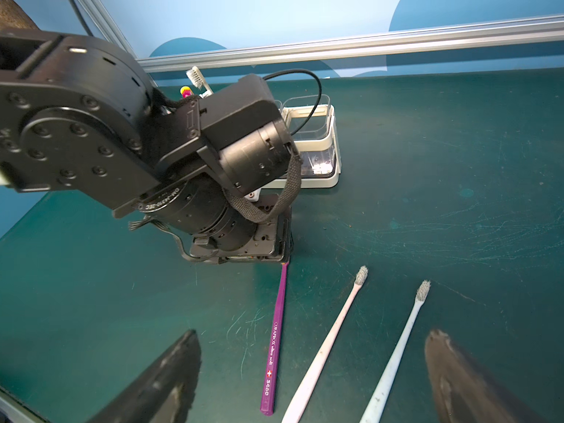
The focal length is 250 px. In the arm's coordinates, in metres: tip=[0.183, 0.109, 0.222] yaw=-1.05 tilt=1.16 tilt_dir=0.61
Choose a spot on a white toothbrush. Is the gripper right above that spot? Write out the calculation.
White toothbrush: pixel (296, 408)
Going straight down, the gripper lands at: (350, 394)
Offset right in the picture ~ -0.058 m
Offset up in the picture ~ -0.012 m
Picture right, in the arm's axes = (cos(yaw), sin(yaw)) = (cos(-1.05), sin(-1.05)) = (0.498, -0.867)
Picture up, in the arm's axes = (-sin(yaw), cos(yaw)) = (0.867, 0.498)
Move = offset right * picture right + offset up * picture up = -0.058 * (0.498, -0.867) + (-0.012) * (0.867, 0.498) = (-0.039, 0.044) m
New position = tip + move = (0.183, 0.109) + (-0.039, 0.044) = (0.144, 0.153) m
Length of the move = sqrt((-0.039)**2 + 0.044**2) = 0.059 m
Lined up (within 0.02 m)? 0.059 >= 0.02, so no
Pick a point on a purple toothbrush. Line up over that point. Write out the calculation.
Purple toothbrush: pixel (271, 364)
Going straight down, the gripper lands at: (350, 394)
Offset right in the picture ~ -0.088 m
Offset up in the picture ~ 0.026 m
Picture right, in the arm's axes = (cos(yaw), sin(yaw)) = (cos(-1.05), sin(-1.05)) = (0.498, -0.867)
Picture up, in the arm's axes = (-sin(yaw), cos(yaw)) = (0.867, 0.498)
Move = offset right * picture right + offset up * picture up = -0.088 * (0.498, -0.867) + 0.026 * (0.867, 0.498) = (-0.021, 0.089) m
New position = tip + move = (0.183, 0.109) + (-0.021, 0.089) = (0.162, 0.198) m
Length of the move = sqrt((-0.021)**2 + 0.089**2) = 0.091 m
Lined up already (within 0.02 m)? 0.091 >= 0.02, so no
